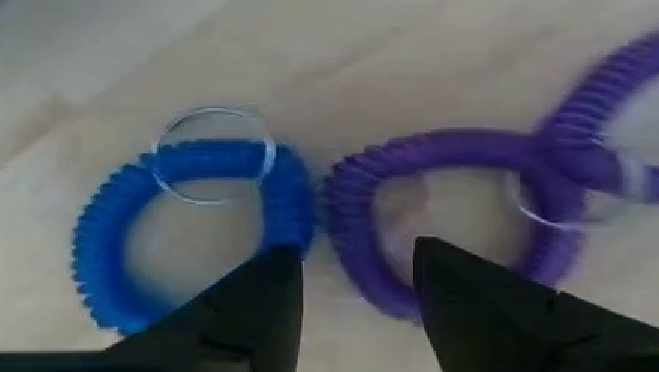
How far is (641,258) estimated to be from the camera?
130 mm

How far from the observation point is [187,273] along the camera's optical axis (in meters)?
0.128

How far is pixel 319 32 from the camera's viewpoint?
0.390ft

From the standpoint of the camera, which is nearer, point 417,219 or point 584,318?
point 584,318

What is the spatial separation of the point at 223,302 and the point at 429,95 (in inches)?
3.02

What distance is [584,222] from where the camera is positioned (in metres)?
0.131

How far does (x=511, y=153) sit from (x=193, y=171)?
0.265 ft

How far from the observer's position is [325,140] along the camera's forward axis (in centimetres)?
12.2

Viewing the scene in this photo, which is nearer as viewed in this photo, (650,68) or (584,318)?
(584,318)

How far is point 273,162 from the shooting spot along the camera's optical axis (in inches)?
4.79

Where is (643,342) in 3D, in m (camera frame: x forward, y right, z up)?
(0.059, 0.036, -0.018)

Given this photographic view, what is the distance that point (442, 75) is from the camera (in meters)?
0.123

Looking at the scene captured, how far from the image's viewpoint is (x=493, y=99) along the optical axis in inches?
4.90

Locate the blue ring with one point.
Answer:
[192, 225]

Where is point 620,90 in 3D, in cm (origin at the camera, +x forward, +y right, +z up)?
(12.3, 7.1, 2.3)

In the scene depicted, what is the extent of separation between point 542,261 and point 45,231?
0.131 metres

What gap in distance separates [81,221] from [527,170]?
0.381 feet
